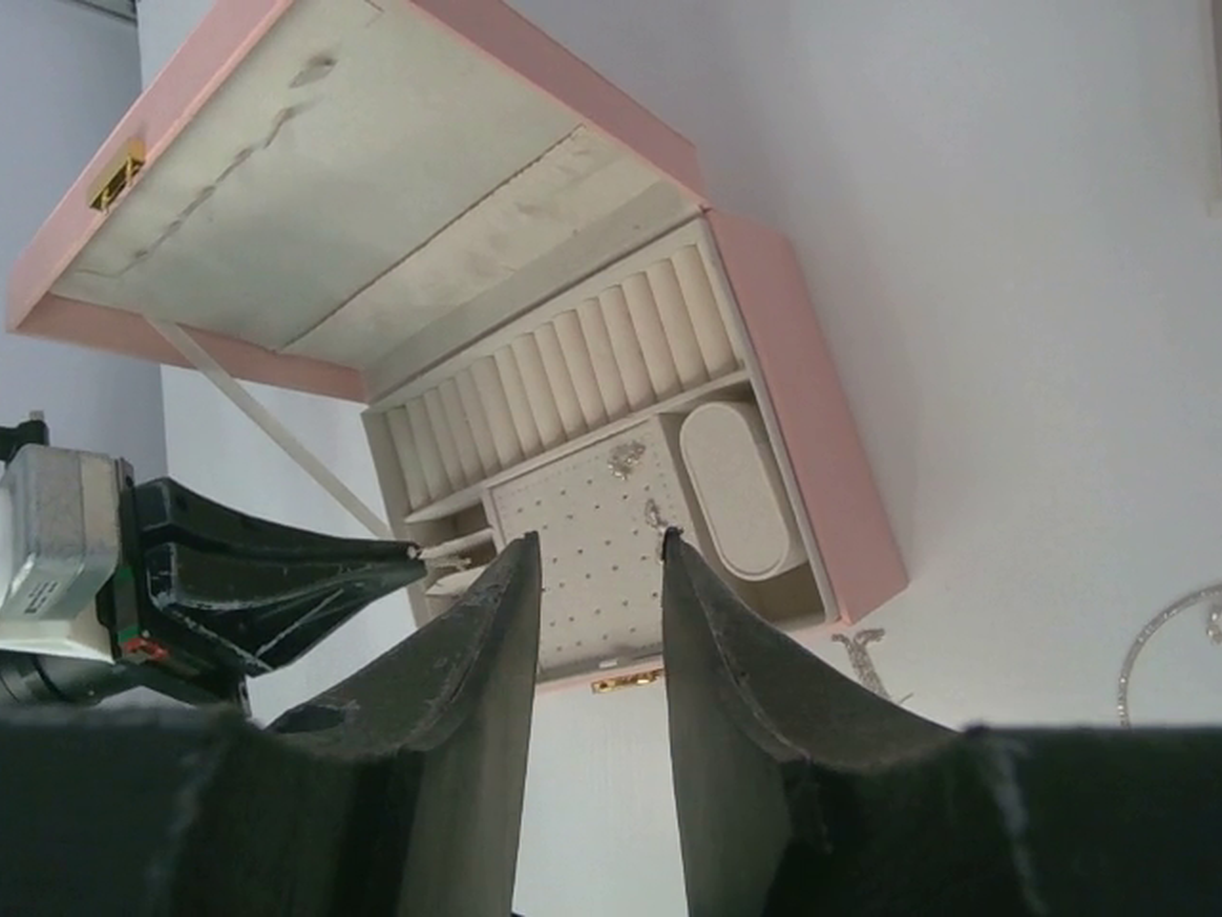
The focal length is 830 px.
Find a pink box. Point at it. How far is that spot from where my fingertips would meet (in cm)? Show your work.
Where the fingertips would meet: at (599, 552), depth ≈ 14.9 cm
Pink box: at (379, 195), depth ≈ 31.5 cm
Forward = object depth - fingertip depth = 31.5 - 14.9 = 16.6 cm
Right of the fingertips ≈ -8.7 cm
Down from the fingertips ≈ -11.8 cm
Total distance = √(forward² + right² + down²) = √(16.6² + (-8.7)² + (-11.8)²) = 22.1 cm
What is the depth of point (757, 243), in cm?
35.6
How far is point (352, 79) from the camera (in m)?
0.26
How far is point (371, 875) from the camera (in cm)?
5.3
